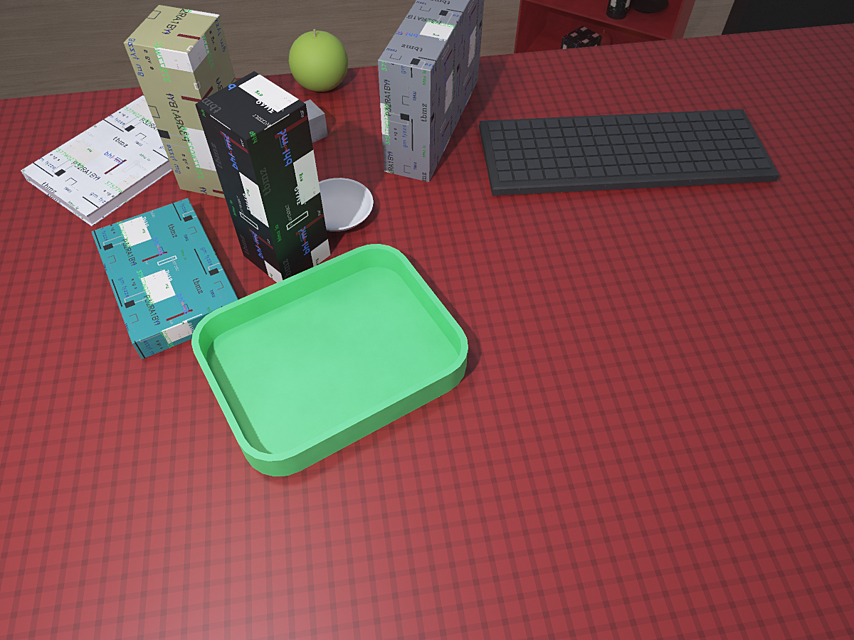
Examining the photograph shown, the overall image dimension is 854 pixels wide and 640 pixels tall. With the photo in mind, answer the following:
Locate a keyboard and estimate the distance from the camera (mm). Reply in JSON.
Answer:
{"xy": [623, 152], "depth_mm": 858}

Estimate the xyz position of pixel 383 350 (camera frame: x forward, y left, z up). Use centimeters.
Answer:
(69.8, 4.5, -3.1)

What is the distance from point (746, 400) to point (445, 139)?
47.0 centimetres

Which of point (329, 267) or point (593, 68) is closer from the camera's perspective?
point (329, 267)

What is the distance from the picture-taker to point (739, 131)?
34.76 inches

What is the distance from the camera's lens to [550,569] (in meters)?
0.574

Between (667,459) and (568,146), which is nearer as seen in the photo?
(667,459)

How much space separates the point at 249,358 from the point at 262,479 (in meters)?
0.133

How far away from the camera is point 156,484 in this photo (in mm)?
615

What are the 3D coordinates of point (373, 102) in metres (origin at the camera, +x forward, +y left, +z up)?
(0.940, 0.074, 0.300)

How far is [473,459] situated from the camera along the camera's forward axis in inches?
24.88

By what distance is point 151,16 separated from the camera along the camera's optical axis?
704 mm

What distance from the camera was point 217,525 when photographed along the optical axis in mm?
594

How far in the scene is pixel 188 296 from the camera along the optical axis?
2.306 ft

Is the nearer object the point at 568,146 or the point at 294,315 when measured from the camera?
the point at 294,315

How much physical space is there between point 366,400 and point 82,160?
492 mm

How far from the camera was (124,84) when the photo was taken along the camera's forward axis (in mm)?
2430

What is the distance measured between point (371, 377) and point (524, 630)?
0.880ft
